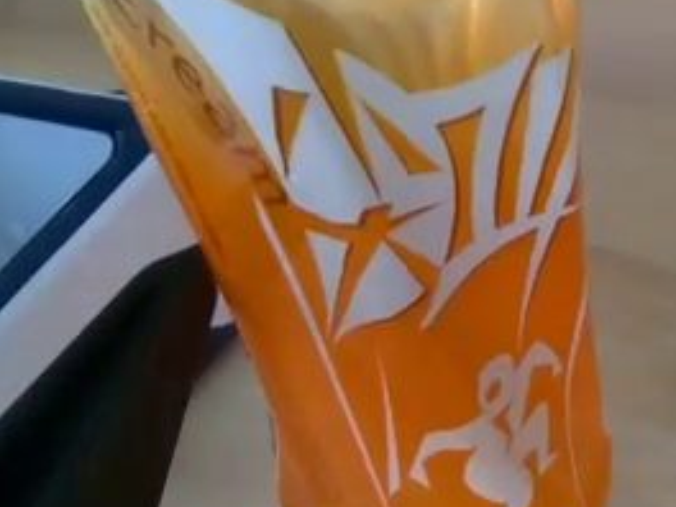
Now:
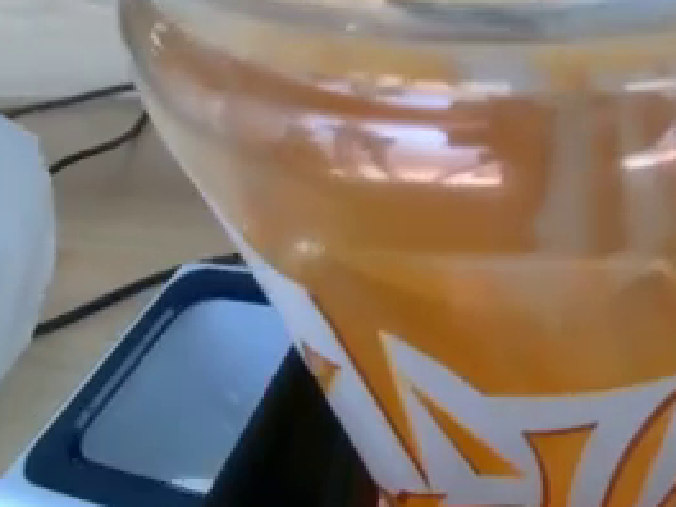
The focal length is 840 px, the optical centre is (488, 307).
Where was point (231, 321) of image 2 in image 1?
[9, 138]
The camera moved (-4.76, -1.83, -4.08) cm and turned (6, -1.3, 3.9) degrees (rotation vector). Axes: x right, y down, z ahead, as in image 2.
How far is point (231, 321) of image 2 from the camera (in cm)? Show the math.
Match in image 1: (9, 138)
Lens distortion: small
Without the rotation = (9, 138) rotated by (-6, 1.3, -3.9) degrees = (33, 261)
Shift in x = 33 - 231 = -198 px
Pixels from centre = 33 - 488 = -455 px
Depth = (focal length × move right - pixels from centre × move ahead) / shift = (840 × (-4.76) - (-455) × (-4.08)) / (-198) = (-3998.4 - 1856.4) / (-198) = -5854.8 / (-198) = 29.6 cm
